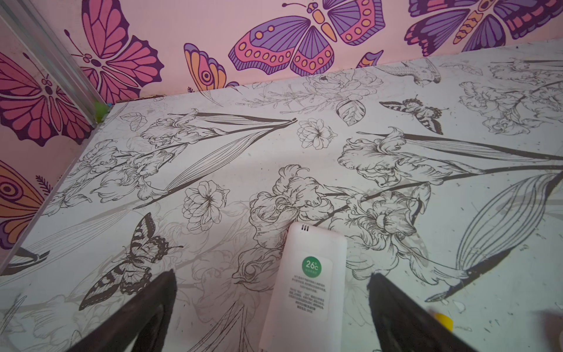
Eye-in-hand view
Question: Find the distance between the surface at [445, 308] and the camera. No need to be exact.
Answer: 0.15 m

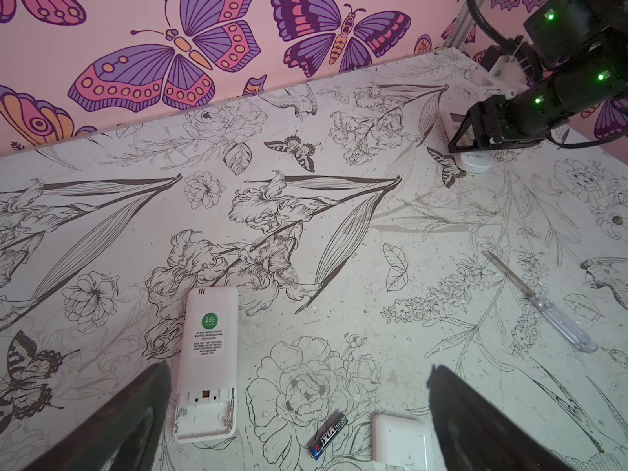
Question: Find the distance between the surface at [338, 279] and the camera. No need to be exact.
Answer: 0.33 m

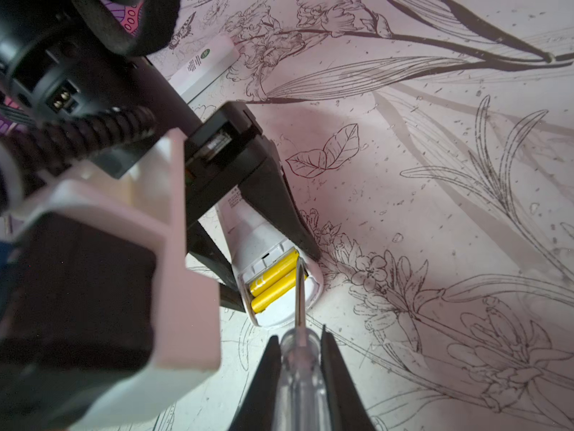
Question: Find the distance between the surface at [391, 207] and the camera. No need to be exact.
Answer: 0.16 m

